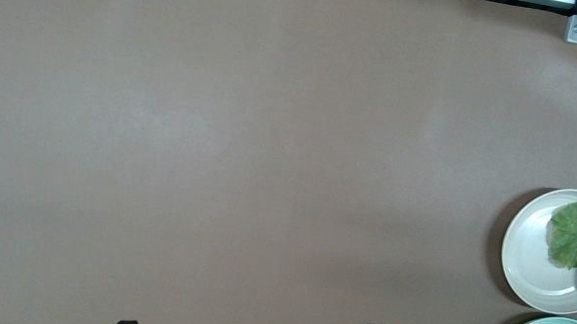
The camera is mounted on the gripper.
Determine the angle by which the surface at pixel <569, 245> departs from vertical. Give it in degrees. 83 deg
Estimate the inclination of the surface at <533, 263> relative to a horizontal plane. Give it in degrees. 2 deg
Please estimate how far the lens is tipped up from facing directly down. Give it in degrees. 2 deg
